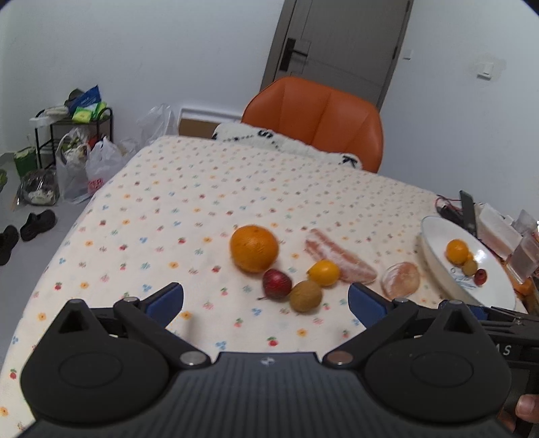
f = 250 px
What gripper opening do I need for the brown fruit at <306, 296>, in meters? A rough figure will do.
The brown fruit at <306, 296>: about 0.03 m.

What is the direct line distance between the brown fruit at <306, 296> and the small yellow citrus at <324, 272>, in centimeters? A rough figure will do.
4 cm

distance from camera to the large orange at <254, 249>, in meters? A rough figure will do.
0.20 m, roughly.

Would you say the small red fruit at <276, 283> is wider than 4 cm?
no

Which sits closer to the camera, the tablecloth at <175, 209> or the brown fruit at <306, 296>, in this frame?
The brown fruit, it seems.

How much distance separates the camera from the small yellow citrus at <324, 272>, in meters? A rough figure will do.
0.22 m.

